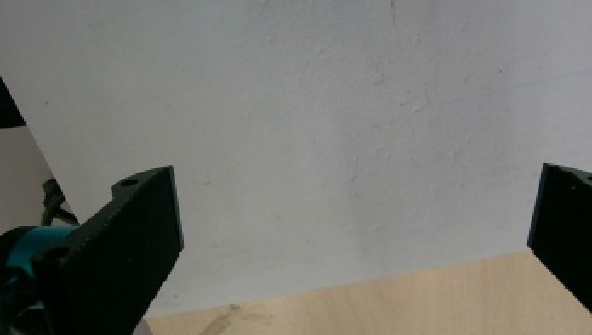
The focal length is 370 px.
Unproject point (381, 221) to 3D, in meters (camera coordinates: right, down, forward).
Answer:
(0.060, 0.038, 0.256)

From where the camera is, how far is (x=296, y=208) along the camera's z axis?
0.833 ft

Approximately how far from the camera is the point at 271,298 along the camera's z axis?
1.005ft

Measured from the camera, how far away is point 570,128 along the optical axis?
226mm

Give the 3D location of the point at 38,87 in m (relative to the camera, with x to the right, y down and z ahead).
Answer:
(-0.158, -0.049, 0.231)

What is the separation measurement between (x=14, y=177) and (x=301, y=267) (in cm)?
103.4

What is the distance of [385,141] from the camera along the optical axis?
0.23 meters

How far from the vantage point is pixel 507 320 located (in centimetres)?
30.3

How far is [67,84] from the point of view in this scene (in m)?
0.23

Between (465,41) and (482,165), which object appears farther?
(482,165)

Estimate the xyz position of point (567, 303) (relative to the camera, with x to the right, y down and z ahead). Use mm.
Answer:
(222, 111, 293)

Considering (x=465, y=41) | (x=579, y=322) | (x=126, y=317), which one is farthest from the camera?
(x=579, y=322)

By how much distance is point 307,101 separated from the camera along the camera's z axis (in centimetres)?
22.6

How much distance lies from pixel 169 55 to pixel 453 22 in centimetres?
16.6

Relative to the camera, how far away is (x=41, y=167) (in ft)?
3.19

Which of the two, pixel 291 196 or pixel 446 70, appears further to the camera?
pixel 291 196

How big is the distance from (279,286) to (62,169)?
0.17 m

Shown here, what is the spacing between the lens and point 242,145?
9.38 inches

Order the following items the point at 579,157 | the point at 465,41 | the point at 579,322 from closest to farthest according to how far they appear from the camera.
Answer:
the point at 465,41
the point at 579,157
the point at 579,322

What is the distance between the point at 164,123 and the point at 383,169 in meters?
0.14

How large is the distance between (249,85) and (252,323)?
20.3 centimetres

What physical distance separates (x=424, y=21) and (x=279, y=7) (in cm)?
8.3

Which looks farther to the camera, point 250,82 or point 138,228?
point 250,82
